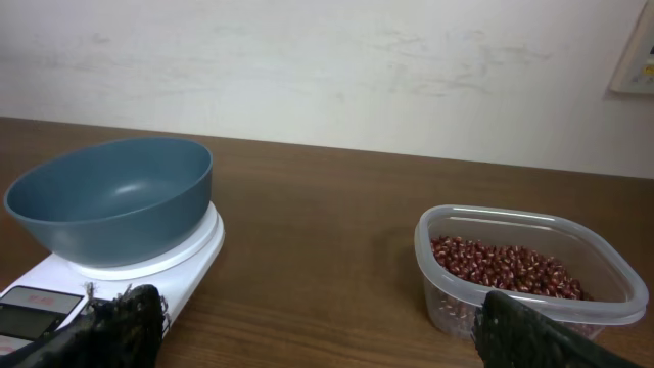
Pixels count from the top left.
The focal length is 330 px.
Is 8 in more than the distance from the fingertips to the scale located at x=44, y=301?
No.

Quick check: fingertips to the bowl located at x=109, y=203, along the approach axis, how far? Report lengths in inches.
9.8 in forward.

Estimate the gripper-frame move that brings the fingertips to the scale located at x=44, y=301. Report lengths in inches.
The gripper should go 9.3 in left, 5.3 in down and 5.4 in forward.

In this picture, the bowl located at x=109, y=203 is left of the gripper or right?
Left, as far as I can tell.

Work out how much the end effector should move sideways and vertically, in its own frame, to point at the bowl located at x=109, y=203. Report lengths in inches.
The sideways and vertical offset from the gripper's axis to the bowl located at x=109, y=203 is 9.4 in left and 4.0 in down.

